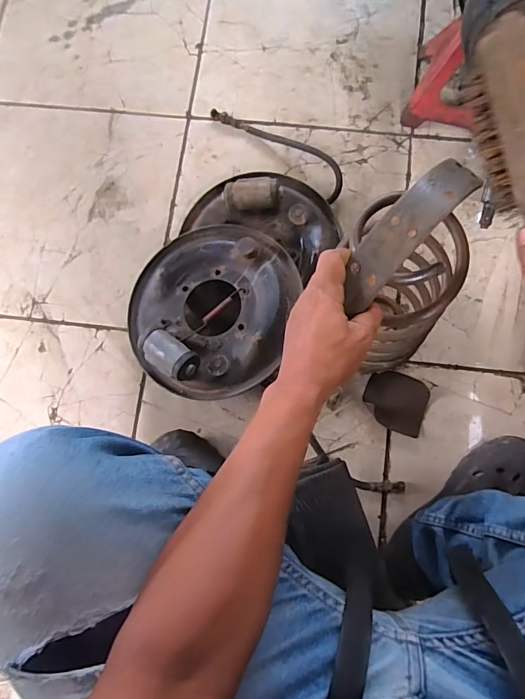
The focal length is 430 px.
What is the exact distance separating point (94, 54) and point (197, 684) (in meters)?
0.991

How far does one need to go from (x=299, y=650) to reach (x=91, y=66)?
97.7 cm

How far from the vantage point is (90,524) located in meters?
0.273

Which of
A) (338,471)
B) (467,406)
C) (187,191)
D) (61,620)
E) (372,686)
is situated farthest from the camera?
(187,191)

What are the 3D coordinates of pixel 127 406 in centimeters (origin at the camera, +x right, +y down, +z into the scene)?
(-21.8, 9.4, 72.6)

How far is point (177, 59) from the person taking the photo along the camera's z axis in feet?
2.676

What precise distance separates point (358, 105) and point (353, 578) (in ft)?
2.493

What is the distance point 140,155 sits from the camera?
0.799 meters

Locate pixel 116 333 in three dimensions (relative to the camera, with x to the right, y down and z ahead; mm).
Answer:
(-245, -27, 754)

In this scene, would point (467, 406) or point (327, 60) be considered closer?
point (467, 406)

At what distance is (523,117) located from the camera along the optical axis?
0.270m

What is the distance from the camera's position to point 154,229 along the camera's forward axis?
0.773 m

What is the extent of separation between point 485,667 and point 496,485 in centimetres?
31.1

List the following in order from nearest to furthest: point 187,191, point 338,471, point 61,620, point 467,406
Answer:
point 61,620 → point 338,471 → point 467,406 → point 187,191

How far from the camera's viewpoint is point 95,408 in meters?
0.732

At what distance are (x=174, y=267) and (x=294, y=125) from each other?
353mm

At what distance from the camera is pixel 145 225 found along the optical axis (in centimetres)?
77.7

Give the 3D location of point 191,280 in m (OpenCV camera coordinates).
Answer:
(-0.107, -0.107, 0.682)

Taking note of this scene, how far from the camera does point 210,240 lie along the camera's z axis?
689 mm

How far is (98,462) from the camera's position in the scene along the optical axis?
11.46 inches

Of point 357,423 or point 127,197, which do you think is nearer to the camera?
point 357,423

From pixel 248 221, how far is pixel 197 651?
0.597 meters

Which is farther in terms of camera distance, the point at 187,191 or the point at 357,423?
the point at 187,191
